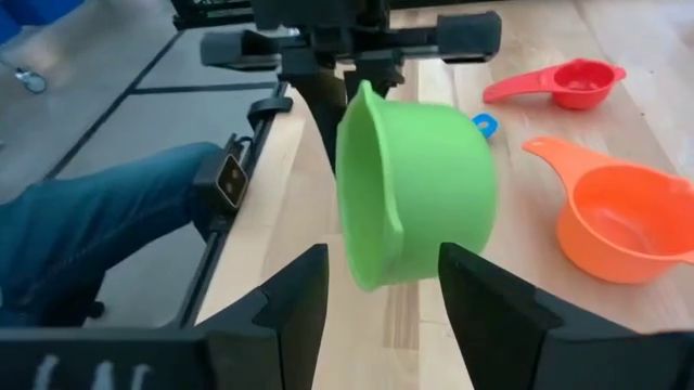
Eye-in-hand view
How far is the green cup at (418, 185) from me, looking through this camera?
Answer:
125 millimeters.
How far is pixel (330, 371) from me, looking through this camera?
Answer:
251 millimeters.
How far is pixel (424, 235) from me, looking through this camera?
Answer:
128 millimeters.
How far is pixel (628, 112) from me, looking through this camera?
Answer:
368 millimeters.
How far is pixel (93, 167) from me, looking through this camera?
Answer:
1763 millimeters.
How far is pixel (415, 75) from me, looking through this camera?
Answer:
464 millimeters.
